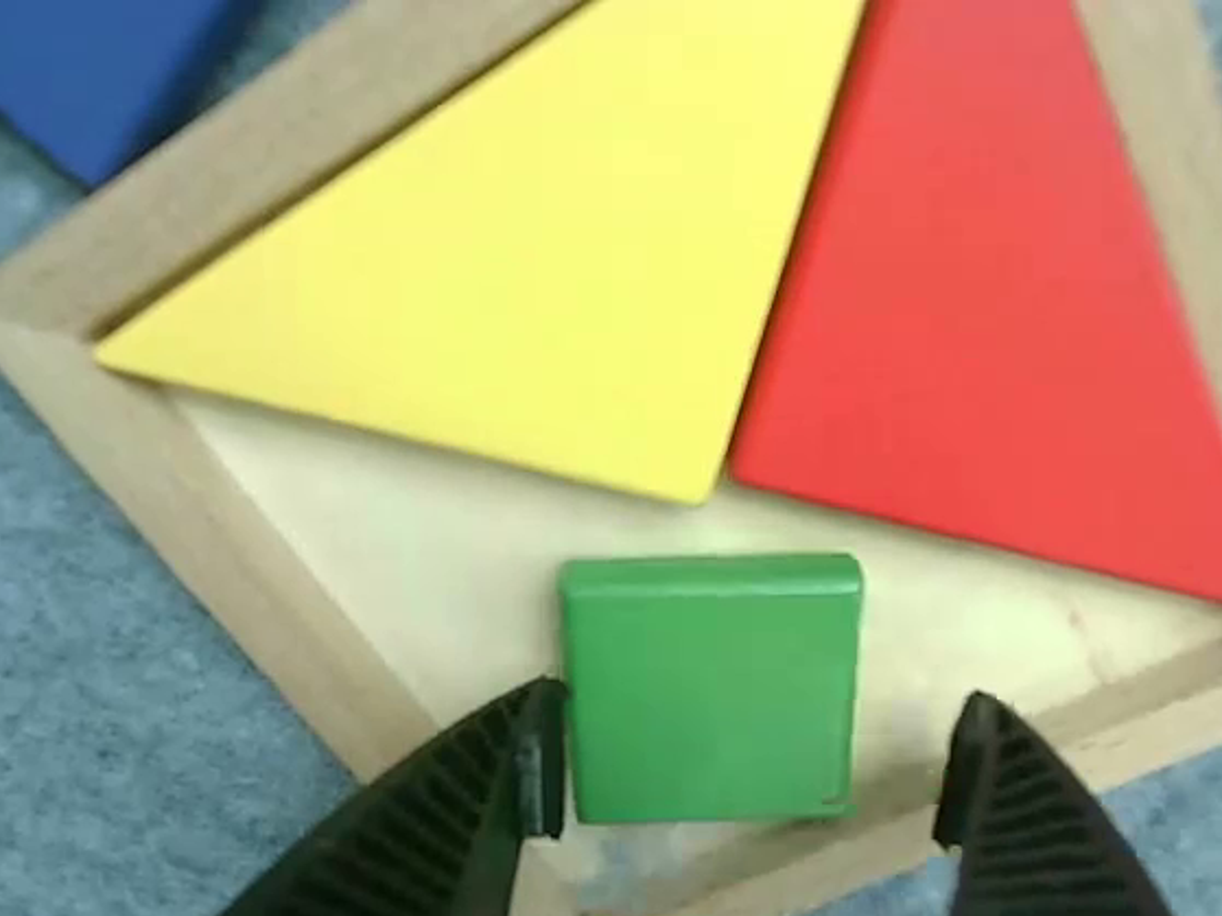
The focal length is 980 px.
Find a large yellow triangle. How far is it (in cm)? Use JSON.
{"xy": [525, 241], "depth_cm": 9.9}
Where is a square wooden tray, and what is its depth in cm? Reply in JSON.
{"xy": [241, 591], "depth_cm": 11.8}
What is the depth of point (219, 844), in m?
0.146
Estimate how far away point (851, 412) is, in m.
0.106
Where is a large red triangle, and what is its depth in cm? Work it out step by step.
Position in the image: (1006, 329)
Edge pixels: (1004, 548), (1114, 115)
Size in pixels = sqrt((1114 - 1004)^2 + (548 - 115)^2) = 447 px
Real size ≈ 4.5 cm
Depth = focal length * real size / size in pixels = 980 * 4.5 / 447 = 9.9 cm
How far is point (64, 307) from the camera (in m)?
0.103
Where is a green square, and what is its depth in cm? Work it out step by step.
Position in the image: (711, 689)
Edge pixels: (568, 692), (854, 685)
Size in pixels = sqrt((854 - 568)^2 + (692 - 685)^2) = 286 px
Real size ≈ 3.4 cm
Depth = focal length * real size / size in pixels = 980 * 3.4 / 286 = 11.7 cm
